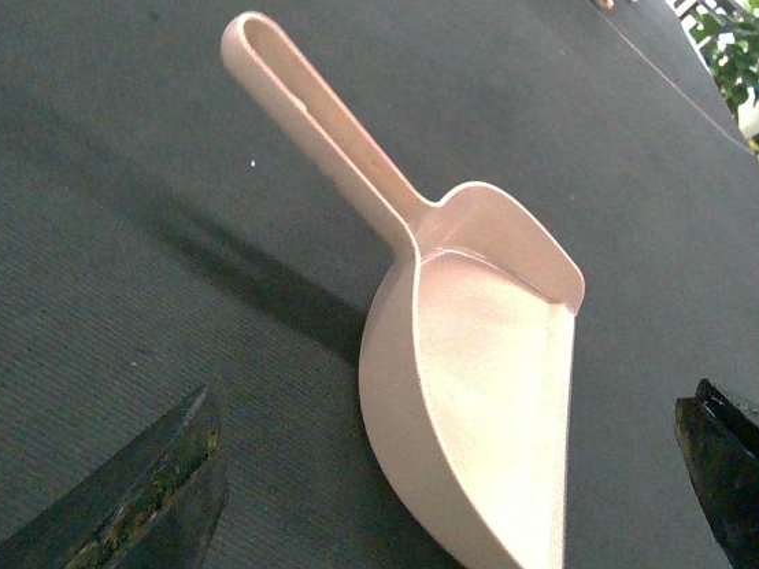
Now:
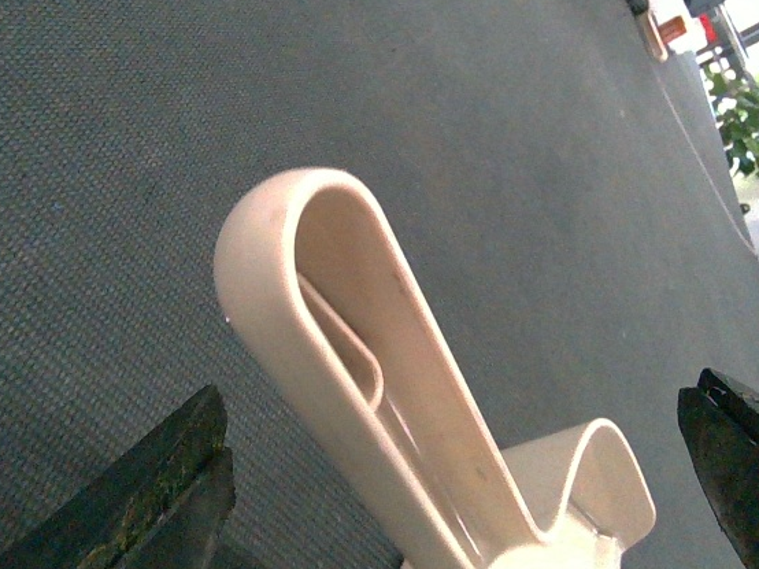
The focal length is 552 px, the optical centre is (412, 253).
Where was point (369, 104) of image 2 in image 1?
[316, 59]
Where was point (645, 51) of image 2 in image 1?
[591, 3]
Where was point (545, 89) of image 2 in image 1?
[474, 41]
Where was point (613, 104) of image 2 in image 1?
[551, 46]
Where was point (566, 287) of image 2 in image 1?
[507, 164]
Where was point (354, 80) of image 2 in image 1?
[302, 46]
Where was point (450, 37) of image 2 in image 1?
[376, 15]
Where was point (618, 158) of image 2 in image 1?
[560, 83]
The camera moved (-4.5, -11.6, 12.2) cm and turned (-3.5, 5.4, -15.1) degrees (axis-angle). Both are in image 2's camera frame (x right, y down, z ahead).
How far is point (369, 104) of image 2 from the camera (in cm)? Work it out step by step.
Match in image 1: (316, 59)
Lens distortion: small
With the camera's turn undone = (316, 59) rotated by (3.5, -5.4, 15.1) degrees = (320, -9)
Parallax in y = -9 - 104 = -113 px
Pixels from centre = -9 - 253 = -262 px
Depth = (focal length × move down - pixels from centre × move ahead) / parallax = (552 × (-11.6) - (-262) × 12.2) / (-113) = (-6403.2 - (-3196.4)) / (-113) = -3206.8 / (-113) = 28.4 cm
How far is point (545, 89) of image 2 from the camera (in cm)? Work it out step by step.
Match in image 1: (474, 41)
Lens distortion: small
With the camera's turn undone = (474, 41) rotated by (3.5, -5.4, 15.1) degrees = (481, 21)
Parallax in y = 21 - 89 = -68 px
Pixels from centre = 21 - 253 = -232 px
Depth = (focal length × move down - pixels from centre × move ahead) / parallax = (552 × (-11.6) - (-232) × 12.2) / (-68) = (-6403.2 - (-2830.4)) / (-68) = -3572.8 / (-68) = 52.5 cm
